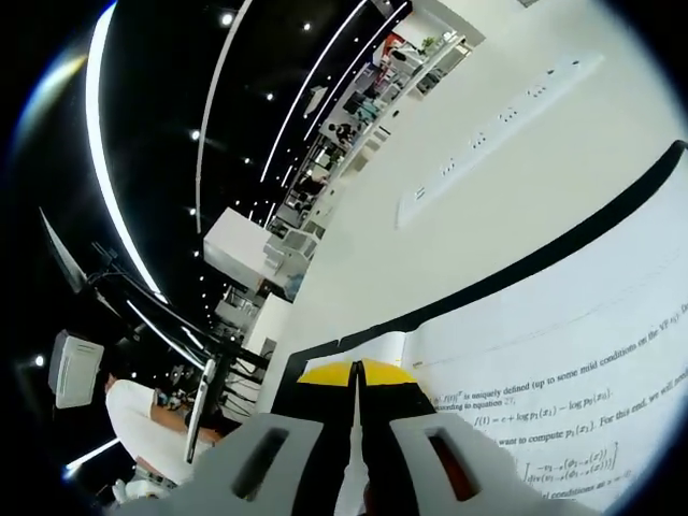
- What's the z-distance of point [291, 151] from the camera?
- 503 cm.
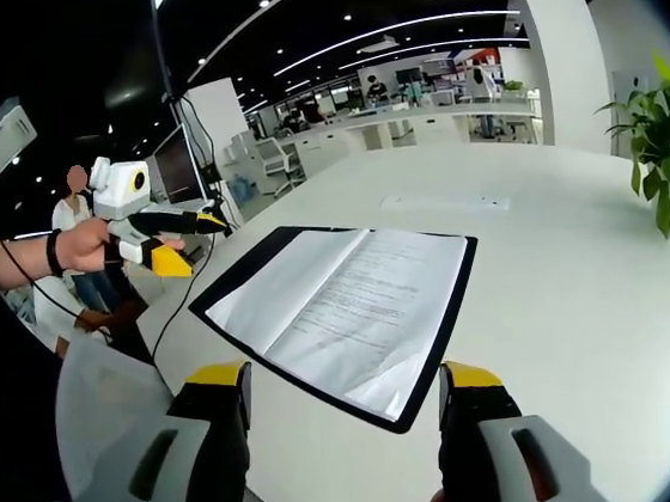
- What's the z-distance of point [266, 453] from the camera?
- 19 cm.
